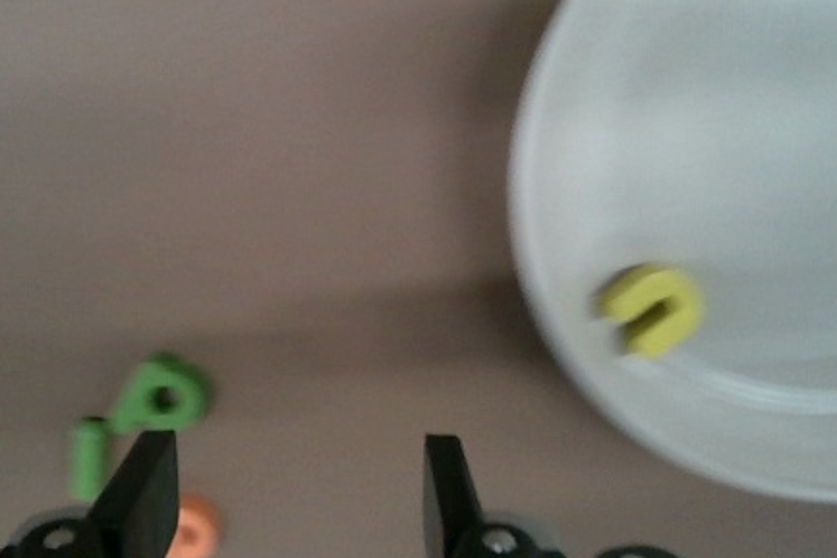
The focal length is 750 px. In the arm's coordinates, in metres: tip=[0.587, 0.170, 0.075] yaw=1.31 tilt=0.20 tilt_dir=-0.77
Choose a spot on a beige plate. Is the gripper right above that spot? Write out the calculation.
Beige plate: pixel (812, 122)
Going straight down, the gripper lands at: (340, 318)
Gap right in the image ≈ 0.133 m
Gap up in the image ≈ 0.064 m
Image right, in the arm's axes = (cos(yaw), sin(yaw)) = (cos(1.31), sin(1.31)) = (0.258, 0.966)
Image up, in the arm's axes = (-sin(yaw), cos(yaw)) = (-0.966, 0.258)
Move = gap right × image right + gap up × image up = 0.133 × (0.258, 0.966) + 0.064 × (-0.966, 0.258) = (-0.028, 0.145) m
New position = tip + move = (0.587, 0.170) + (-0.028, 0.145) = (0.559, 0.315) m
Length of the move = √((-0.028)² + 0.145²) = 0.148 m
Lined up (within 0.02 m)? 0.148 ≥ 0.02, so no
